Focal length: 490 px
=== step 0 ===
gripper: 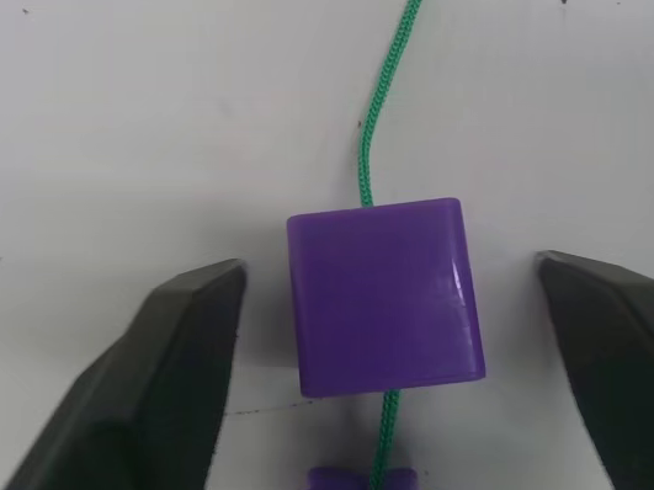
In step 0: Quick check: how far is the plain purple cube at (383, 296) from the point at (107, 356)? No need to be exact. My estimate is 4 centimeters.
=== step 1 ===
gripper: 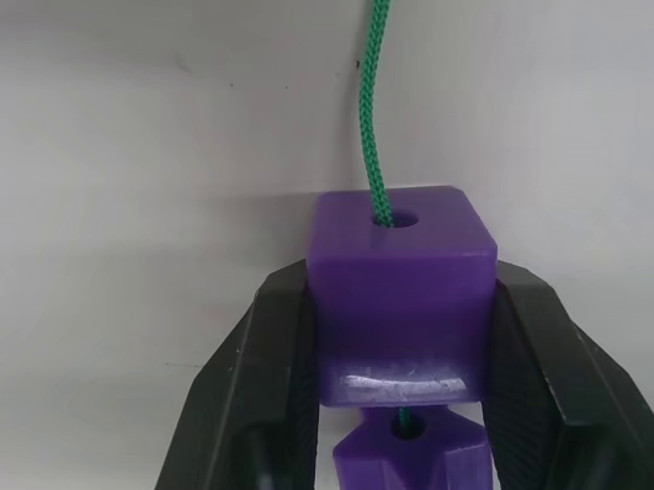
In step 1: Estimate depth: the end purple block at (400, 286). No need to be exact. Depth: 8 centimeters.
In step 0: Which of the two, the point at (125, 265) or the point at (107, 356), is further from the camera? the point at (125, 265)
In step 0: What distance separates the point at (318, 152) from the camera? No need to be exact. 11 centimeters.
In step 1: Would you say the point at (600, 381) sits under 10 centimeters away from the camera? yes
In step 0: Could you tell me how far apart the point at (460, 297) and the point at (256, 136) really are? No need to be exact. Close to 6 centimeters.
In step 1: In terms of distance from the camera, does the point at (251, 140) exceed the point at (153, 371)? no
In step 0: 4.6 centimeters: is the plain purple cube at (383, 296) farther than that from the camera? yes
